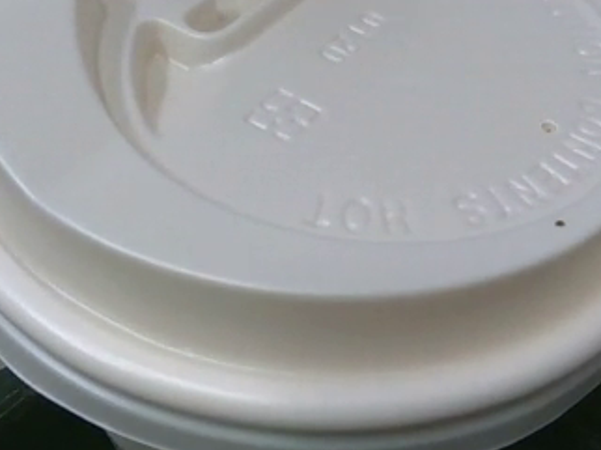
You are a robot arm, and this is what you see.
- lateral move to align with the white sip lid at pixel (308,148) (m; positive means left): -0.004
